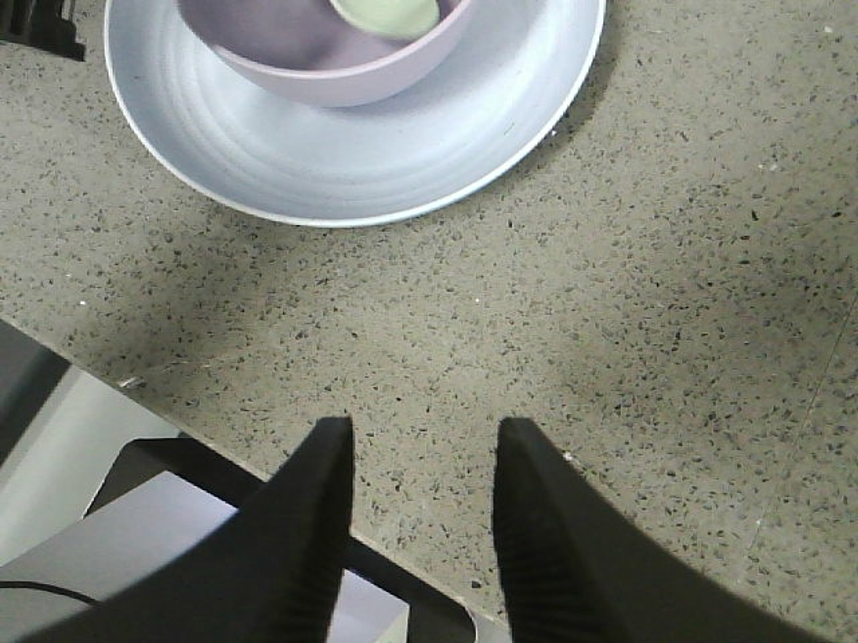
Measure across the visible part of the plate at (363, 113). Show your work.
Actual size: about 18.1 cm
Edge pixels: (125, 113), (562, 113)
Apparent size = 562 - 125 = 437 px
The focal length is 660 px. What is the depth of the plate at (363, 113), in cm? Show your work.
Depth = focal length * actual size / apparent size = 660 * 18.1 / 437 = 27.3 cm
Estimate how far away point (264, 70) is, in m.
0.247
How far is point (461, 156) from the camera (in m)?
0.284
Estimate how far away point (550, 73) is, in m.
0.291
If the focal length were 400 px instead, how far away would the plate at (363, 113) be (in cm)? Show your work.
Depth = focal length * actual size / apparent size = 400 * 18.1 / 437 = 16.6 cm
